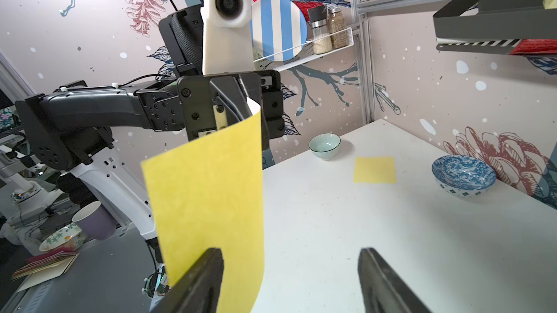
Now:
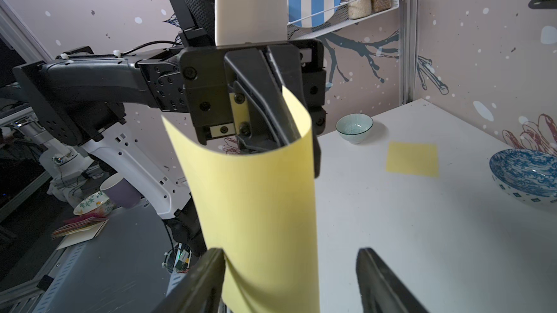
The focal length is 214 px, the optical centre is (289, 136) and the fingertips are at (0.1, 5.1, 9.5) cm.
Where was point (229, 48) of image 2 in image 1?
[213, 76]
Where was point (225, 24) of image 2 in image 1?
[210, 61]
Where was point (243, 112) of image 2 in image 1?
[222, 119]
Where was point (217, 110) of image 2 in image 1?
[204, 119]
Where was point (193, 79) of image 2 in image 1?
[187, 97]
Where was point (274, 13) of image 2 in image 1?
[242, 54]
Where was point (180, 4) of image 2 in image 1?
[174, 48]
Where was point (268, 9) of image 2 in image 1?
[238, 52]
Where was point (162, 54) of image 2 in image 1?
[155, 85]
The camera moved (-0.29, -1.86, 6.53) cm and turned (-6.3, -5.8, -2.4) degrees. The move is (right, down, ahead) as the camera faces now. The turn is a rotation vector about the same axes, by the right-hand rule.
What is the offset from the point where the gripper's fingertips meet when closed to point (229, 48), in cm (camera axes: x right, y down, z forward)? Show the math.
In image 1: (213, 76)
Lens distortion: small
With the camera's turn undone = (213, 76) rotated by (6.3, 5.8, 2.4) degrees = (237, 49)
Disparity in x = 237 - 229 = 8 px, too small to triangulate
Depth ~ 13.2 cm
Right of the camera ~ -3.7 cm
Down from the camera ~ -5.1 cm
Offset = (right, down, depth) - fingertips = (-3.7, -5.1, 13.2) - (0.1, 5.1, 9.5) = (-3.8, -10.2, 3.7) cm
Between the fingers? no
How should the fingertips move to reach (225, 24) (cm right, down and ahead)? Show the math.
In image 1: (210, 61)
Lens distortion: small
With the camera's turn undone = (210, 61) rotated by (6.3, 5.8, 2.4) degrees = (234, 33)
Disparity in x = 234 - 225 = 9 px, too small to triangulate
Depth ~ 13.6 cm
Right of the camera ~ -4.1 cm
Down from the camera ~ -6.7 cm
Offset = (right, down, depth) - fingertips = (-4.1, -6.7, 13.6) - (0.1, 5.1, 9.5) = (-4.2, -11.8, 4.1) cm
Between the fingers? no
